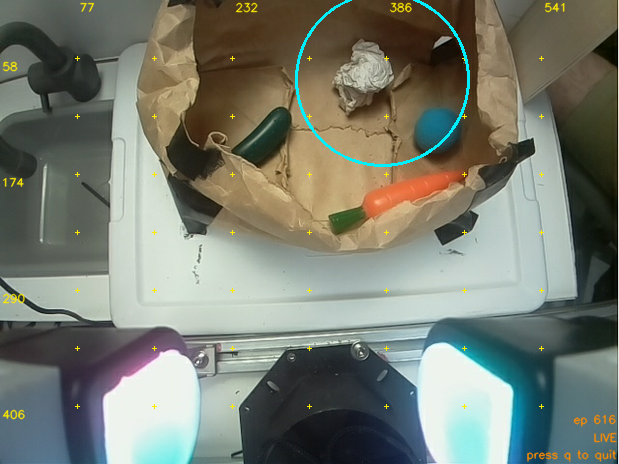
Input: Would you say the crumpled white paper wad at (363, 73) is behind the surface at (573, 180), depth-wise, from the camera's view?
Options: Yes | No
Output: No
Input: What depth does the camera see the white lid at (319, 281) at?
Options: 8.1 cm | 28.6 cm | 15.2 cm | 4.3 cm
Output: 28.6 cm
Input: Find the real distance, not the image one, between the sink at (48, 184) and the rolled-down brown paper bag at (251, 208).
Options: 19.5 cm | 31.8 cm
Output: 31.8 cm
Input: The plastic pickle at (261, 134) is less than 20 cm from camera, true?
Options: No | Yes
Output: No
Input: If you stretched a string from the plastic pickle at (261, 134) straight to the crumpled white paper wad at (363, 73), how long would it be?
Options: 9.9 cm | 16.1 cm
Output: 9.9 cm
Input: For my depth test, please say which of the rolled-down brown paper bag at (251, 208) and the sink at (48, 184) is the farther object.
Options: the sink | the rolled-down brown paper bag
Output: the sink
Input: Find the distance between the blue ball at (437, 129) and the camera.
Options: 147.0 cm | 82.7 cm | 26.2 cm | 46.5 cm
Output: 26.2 cm
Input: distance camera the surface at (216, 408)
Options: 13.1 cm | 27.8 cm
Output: 27.8 cm
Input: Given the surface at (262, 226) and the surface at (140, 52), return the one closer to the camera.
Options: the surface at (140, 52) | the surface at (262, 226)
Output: the surface at (262, 226)
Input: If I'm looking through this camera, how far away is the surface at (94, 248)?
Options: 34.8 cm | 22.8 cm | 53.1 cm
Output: 34.8 cm
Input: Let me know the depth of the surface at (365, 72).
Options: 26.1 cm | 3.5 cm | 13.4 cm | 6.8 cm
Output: 26.1 cm
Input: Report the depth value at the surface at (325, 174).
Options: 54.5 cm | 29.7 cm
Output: 29.7 cm
